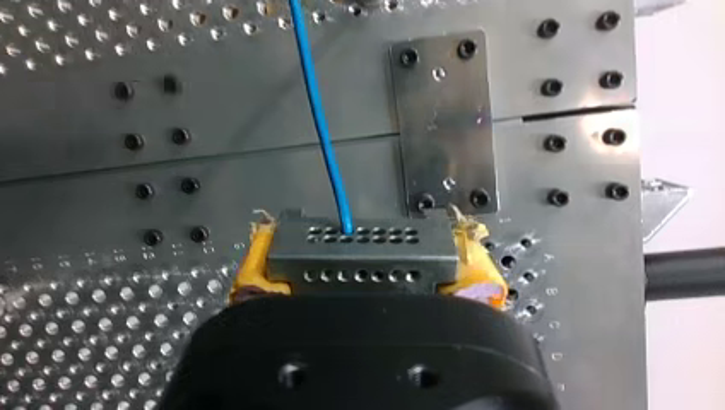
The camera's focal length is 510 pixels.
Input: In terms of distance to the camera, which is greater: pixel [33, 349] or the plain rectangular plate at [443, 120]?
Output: My answer is pixel [33, 349].
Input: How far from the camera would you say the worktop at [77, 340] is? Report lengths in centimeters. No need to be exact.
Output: Estimated at 34 cm.
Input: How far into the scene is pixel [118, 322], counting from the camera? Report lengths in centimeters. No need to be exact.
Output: Roughly 34 cm.
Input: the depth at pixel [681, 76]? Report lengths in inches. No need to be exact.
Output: Depth: 12 in.
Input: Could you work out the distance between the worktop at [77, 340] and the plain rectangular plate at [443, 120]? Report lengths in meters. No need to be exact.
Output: Around 0.28 m, point to point.
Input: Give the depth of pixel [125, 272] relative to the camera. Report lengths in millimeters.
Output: It's 332 mm away.
